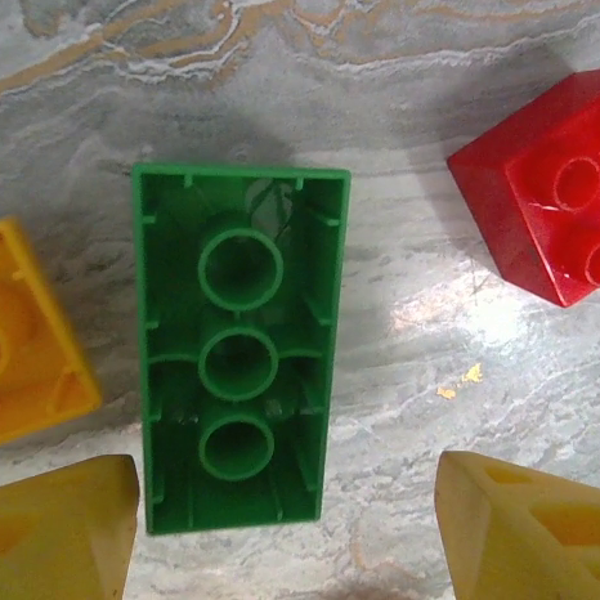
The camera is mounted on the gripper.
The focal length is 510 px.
Prompt: Which is horizontally closer to the image's left edge, the red lego at x=571, y=187 or the green brick at x=241, y=245?
A: the red lego
B: the green brick
Response: B

Prompt: Hauling the red lego at x=571, y=187 over to the green brick at x=241, y=245, which side of the red lego at x=571, y=187 is the leading side, left or right?
A: right
B: left
Response: B

